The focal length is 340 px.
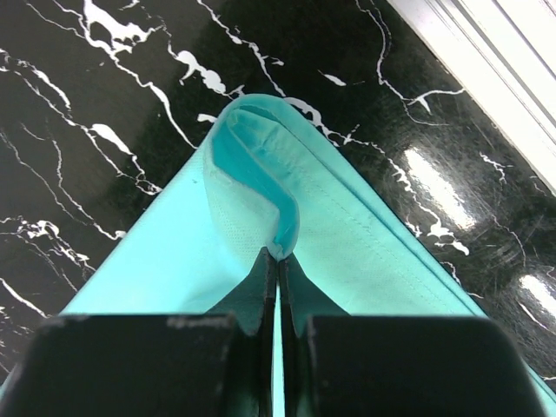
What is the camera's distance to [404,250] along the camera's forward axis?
0.190m

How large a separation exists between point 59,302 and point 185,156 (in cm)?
19.3

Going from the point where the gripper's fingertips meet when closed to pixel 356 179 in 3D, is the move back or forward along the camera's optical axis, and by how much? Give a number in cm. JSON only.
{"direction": "forward", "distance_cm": 2.8}

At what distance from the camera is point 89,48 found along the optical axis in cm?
17.7

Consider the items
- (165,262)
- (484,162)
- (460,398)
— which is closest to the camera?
(460,398)

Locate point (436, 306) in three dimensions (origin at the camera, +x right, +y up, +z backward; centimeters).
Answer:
(9.3, -5.6, -20.3)

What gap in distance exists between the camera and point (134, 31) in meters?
0.168

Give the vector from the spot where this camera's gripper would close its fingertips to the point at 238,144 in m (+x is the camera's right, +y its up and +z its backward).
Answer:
(-0.020, 0.054, -0.025)

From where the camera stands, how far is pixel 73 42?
0.582 ft

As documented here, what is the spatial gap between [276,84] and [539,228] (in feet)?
0.491

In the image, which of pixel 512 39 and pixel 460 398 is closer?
pixel 460 398

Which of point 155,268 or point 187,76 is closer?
point 187,76

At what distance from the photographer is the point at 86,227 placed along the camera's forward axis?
9.32 inches

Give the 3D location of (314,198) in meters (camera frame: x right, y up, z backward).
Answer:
(0.018, 0.007, -0.186)

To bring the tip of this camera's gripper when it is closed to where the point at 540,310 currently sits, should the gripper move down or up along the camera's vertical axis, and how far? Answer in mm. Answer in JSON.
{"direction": "down", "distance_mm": 36}

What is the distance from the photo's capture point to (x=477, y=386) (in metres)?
0.030

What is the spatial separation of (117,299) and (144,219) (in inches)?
2.89

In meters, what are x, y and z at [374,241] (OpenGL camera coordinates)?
(0.053, -0.017, -0.192)

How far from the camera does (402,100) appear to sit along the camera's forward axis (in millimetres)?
156

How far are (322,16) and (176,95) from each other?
83 mm

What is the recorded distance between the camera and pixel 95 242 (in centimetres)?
24.2

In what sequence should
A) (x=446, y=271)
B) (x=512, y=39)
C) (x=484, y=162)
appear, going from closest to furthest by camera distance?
1. (x=512, y=39)
2. (x=484, y=162)
3. (x=446, y=271)

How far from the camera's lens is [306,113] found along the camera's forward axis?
6.62 inches

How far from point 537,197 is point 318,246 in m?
0.112

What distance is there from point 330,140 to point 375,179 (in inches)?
1.22

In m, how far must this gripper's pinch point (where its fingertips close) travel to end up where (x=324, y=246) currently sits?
0.057

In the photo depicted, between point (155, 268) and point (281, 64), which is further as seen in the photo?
point (155, 268)
